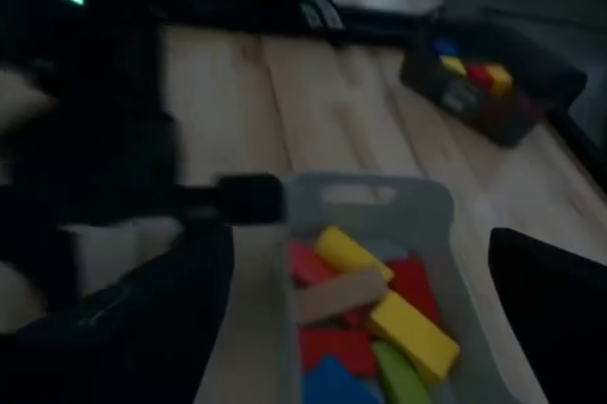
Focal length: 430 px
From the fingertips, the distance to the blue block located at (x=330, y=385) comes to 165 mm.
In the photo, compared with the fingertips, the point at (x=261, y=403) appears lower.
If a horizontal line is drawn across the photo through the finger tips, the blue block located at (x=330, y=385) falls below it.
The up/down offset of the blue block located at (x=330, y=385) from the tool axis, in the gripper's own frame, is 141 mm down.
